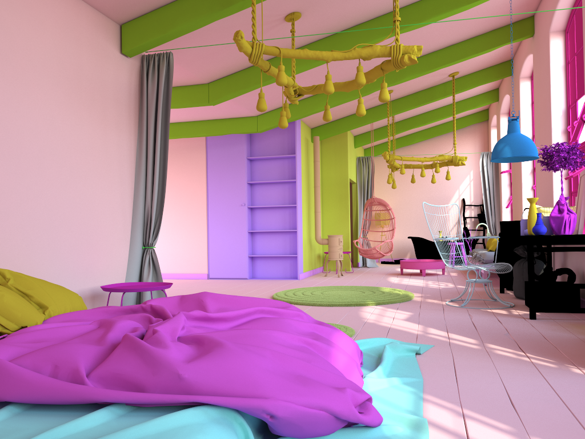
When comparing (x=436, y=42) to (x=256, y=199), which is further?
(x=256, y=199)

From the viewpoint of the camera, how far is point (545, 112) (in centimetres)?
712

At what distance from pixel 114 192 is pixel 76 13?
1.59 metres

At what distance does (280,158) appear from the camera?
9.77m

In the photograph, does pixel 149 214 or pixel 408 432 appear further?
pixel 149 214

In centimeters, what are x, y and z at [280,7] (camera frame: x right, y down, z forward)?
(-13, -234, 543)

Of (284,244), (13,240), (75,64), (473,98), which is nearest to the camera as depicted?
(13,240)

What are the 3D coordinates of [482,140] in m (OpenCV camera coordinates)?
(5.16, -2.31, 13.77)

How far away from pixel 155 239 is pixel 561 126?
214 inches

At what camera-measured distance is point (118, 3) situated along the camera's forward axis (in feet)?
15.1

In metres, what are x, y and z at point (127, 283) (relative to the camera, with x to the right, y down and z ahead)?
(-1.50, 0.52, 4.58)

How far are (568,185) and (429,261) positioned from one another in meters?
4.09

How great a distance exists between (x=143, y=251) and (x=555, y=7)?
5.90 metres

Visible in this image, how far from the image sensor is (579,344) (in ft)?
12.5

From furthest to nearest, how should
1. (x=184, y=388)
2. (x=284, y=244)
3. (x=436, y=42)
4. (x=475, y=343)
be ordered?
(x=284, y=244) → (x=436, y=42) → (x=475, y=343) → (x=184, y=388)

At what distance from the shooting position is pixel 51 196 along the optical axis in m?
4.00

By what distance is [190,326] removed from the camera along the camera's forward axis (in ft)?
8.35

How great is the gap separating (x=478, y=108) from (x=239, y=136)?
6.98 metres

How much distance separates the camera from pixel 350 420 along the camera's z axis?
203 cm

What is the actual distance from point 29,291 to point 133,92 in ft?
8.74

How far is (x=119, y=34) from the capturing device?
4.93 m

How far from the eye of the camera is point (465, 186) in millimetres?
13872

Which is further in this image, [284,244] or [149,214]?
[284,244]
